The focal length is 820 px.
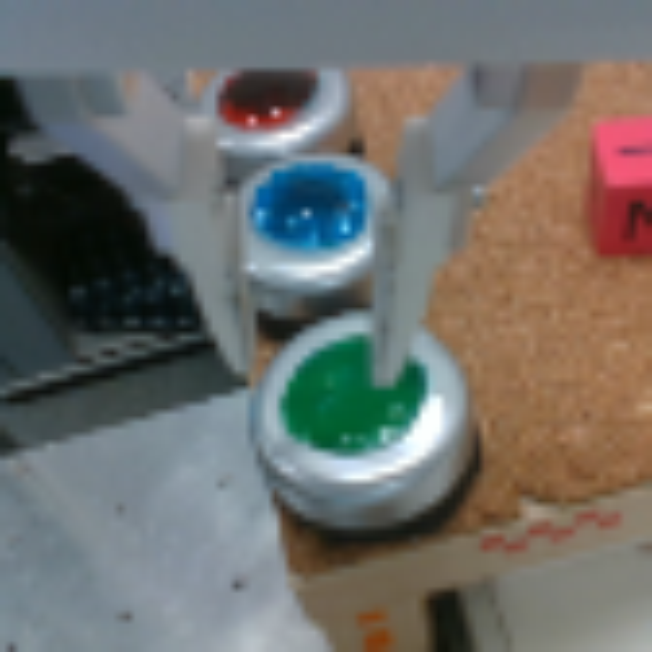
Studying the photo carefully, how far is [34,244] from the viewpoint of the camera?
1816mm

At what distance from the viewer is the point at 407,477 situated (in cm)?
22.9

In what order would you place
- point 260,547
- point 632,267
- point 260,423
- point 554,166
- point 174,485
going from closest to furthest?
point 260,423, point 632,267, point 554,166, point 260,547, point 174,485

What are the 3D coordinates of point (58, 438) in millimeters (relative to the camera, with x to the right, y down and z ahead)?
(-654, 265, 1951)

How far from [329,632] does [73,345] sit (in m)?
1.746

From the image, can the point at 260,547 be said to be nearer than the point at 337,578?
No

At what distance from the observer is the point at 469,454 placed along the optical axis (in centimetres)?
24.4

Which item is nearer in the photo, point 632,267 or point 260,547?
point 632,267

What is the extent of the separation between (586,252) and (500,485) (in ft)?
0.339

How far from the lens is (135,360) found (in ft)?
6.574

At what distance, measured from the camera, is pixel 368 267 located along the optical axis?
277 millimetres

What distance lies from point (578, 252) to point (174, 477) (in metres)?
0.562

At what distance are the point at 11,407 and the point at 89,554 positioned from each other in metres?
1.368

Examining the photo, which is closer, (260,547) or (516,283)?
(516,283)

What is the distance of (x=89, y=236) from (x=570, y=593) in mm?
1884

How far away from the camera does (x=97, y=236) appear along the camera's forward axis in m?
2.050

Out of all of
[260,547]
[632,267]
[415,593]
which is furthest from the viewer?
[260,547]

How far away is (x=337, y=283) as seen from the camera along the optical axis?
27.5 cm

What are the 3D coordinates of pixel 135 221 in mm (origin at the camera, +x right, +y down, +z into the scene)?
(-500, -269, 2069)

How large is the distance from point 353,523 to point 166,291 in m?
1.767

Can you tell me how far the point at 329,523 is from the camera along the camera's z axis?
239mm

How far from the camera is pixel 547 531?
0.845ft

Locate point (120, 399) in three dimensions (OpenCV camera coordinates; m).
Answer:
(-0.518, 0.176, 1.989)
